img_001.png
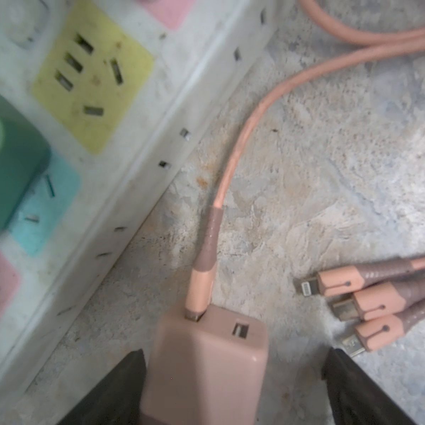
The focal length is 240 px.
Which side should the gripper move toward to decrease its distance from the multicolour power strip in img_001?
left
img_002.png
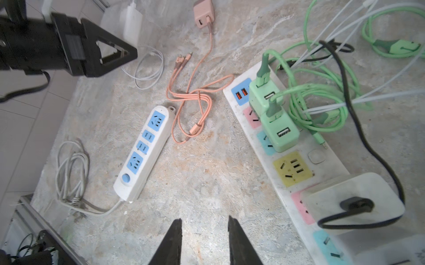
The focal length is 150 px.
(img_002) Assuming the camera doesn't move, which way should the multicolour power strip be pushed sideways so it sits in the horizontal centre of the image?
left
